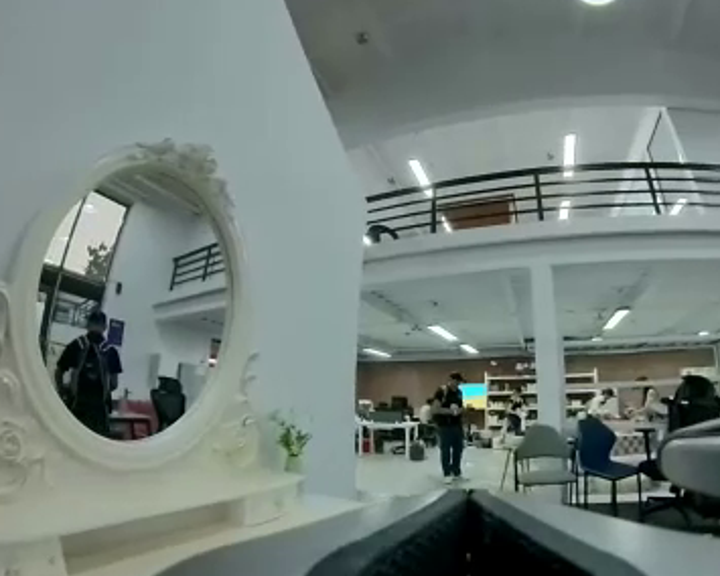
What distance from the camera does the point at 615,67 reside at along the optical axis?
107.48 inches

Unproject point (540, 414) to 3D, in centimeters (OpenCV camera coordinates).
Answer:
(157.0, 113.5, 222.8)

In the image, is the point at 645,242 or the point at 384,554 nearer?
the point at 384,554

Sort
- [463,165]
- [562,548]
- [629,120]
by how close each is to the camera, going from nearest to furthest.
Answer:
[562,548], [629,120], [463,165]

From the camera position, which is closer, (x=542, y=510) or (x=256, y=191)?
(x=542, y=510)

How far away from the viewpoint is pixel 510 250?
9.498ft

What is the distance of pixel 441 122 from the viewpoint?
4325 millimetres

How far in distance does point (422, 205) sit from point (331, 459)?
3.35m

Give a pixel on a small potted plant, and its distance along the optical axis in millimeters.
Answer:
(291, 443), 825 millimeters

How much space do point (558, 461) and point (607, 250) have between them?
85.74 inches

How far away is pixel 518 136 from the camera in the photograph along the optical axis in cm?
436.7

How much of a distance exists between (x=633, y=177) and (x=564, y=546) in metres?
4.39

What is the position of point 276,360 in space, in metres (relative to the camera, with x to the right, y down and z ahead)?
(-0.257, 0.211, 0.939)

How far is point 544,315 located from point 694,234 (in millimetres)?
1947

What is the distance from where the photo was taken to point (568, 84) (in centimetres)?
318.0

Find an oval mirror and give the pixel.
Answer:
(136,305)

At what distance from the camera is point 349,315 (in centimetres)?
139.4

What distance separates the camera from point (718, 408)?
0.82 meters

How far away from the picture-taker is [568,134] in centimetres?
395.6
